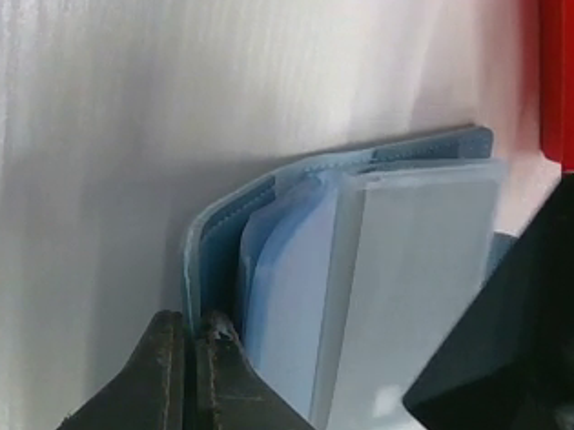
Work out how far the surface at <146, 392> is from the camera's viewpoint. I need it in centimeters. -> The depth is 9.5cm.
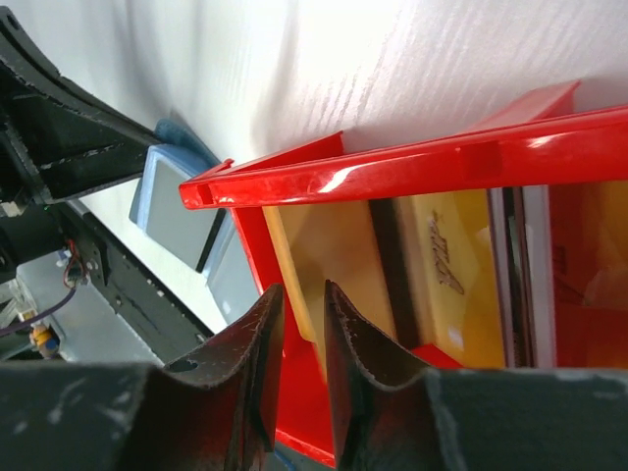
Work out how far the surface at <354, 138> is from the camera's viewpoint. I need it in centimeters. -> The depth is 17.6cm.
